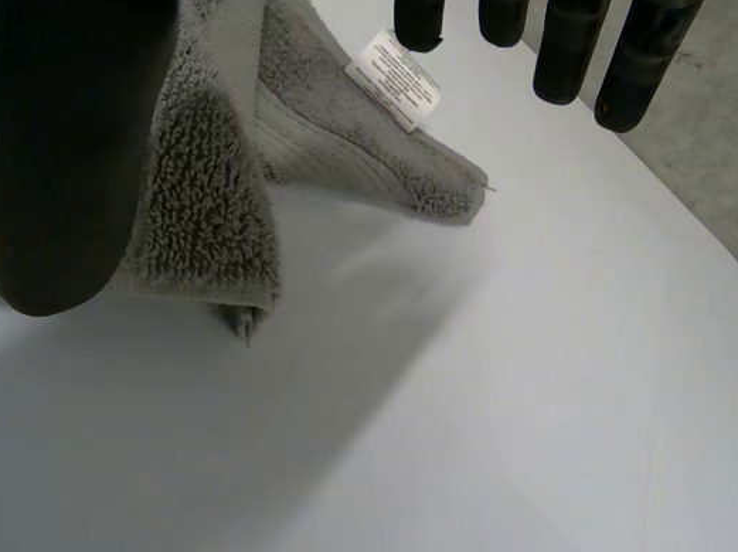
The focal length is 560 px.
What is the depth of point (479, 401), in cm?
21.7
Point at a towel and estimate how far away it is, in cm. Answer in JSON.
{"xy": [302, 105], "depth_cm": 25.2}
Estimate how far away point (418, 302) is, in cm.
22.7
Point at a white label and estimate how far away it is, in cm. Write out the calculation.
Pixel: (397, 79)
Edges: (364, 47), (427, 117)
Size in the image = sqrt((427 - 364)^2 + (117 - 47)^2) = 94 px
True size ≈ 4.7 cm
Depth = focal length * true size / size in the image = 560 * 4.7 / 94 = 28.0 cm
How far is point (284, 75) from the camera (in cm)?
25.1
